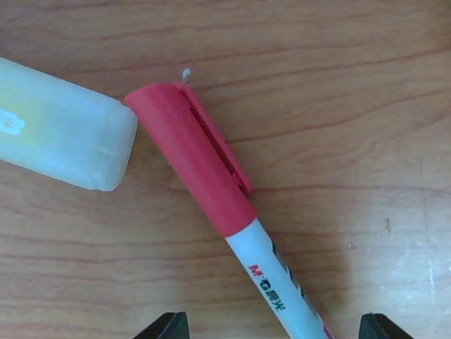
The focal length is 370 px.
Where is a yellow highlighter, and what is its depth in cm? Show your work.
Location: (62, 130)
Edges: (30, 169), (61, 79)
Size in pixels = √((61 − 30)² + (169 − 79)²) = 95 px
Actual size ≈ 2.3 cm
Depth = focal length × actual size / size in pixels = 370 × 2.3 / 95 = 9.0 cm
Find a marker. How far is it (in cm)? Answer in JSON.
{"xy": [168, 108], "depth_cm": 8.7}
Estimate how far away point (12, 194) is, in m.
0.101
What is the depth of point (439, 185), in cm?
10.1
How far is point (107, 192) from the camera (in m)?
0.101
